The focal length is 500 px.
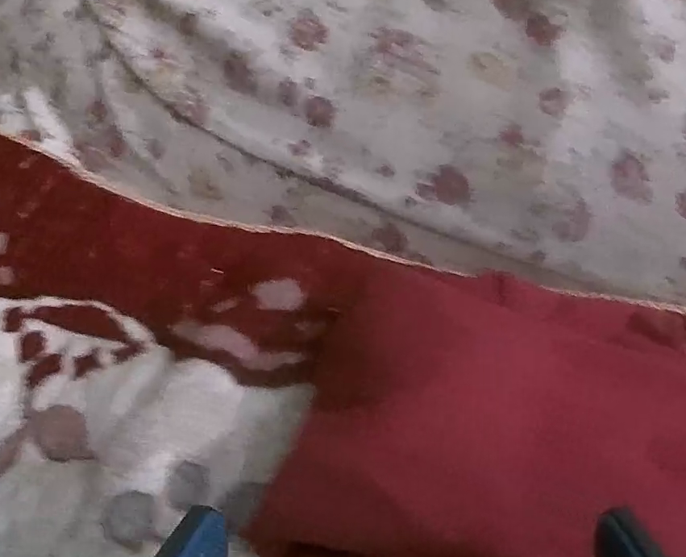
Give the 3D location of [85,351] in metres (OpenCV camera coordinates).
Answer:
(-0.157, 0.037, 0.269)

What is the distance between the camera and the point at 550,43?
0.877 feet

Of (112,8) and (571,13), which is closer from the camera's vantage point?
(571,13)

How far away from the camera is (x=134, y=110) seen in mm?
350

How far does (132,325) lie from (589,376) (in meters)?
0.251

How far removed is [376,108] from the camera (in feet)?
0.997

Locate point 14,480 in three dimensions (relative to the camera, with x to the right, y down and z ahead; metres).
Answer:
(-0.170, 0.089, 0.194)

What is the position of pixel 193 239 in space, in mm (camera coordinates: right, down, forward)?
(-106, -30, 340)

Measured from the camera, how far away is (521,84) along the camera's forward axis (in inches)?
10.86

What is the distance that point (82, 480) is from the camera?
0.607ft

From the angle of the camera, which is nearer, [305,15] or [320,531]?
[320,531]

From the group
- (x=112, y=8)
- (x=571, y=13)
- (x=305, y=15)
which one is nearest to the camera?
(x=571, y=13)

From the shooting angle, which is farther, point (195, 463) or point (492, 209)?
point (492, 209)

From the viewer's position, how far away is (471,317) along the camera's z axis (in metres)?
0.197

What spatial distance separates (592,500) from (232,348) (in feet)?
0.562

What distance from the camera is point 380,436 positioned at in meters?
0.151

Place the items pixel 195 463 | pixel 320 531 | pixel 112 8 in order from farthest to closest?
pixel 112 8 > pixel 195 463 > pixel 320 531

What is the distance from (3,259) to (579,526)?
0.368 meters

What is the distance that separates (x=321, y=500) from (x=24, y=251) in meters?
0.292

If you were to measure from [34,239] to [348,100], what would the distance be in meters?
0.237

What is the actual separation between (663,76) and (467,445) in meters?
0.264

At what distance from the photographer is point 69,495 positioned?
17.9 cm

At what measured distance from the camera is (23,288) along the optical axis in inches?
11.57
